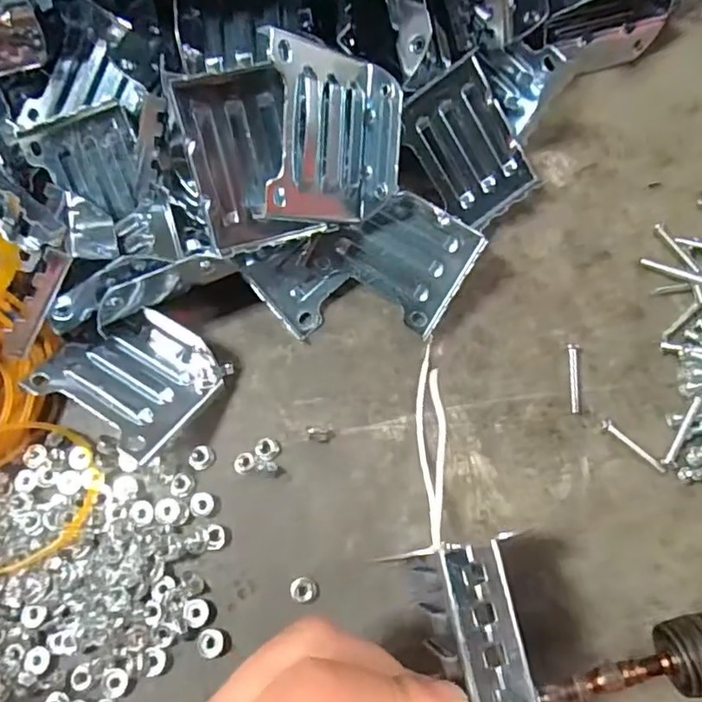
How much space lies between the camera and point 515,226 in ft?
0.835

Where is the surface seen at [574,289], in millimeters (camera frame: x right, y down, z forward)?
(92, -25, 244)

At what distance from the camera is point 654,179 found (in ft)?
0.848

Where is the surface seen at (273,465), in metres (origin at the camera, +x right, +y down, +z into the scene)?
(-0.029, 0.043, 0.223)

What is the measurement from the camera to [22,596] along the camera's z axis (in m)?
0.207

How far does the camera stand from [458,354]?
0.779 ft

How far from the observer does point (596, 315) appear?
0.240m

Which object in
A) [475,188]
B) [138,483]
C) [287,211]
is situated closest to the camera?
[287,211]

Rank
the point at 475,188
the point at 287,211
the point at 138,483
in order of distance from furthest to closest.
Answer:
the point at 475,188 → the point at 138,483 → the point at 287,211

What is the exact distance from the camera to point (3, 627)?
207 mm

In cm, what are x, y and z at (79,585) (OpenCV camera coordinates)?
(-9.4, 8.2, 20.6)

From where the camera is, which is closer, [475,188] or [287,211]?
[287,211]

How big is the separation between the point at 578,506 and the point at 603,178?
0.466 feet

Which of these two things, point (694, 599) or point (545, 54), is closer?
point (694, 599)

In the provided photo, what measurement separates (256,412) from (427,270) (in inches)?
3.46

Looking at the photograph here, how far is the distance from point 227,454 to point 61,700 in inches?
3.85

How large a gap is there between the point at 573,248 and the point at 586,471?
0.305 ft

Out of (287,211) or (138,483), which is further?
(138,483)

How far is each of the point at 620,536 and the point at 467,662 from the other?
0.310ft

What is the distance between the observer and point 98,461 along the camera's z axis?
8.84 inches

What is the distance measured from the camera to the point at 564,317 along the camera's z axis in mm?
241

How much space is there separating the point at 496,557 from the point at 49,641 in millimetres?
159

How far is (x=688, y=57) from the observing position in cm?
27.7
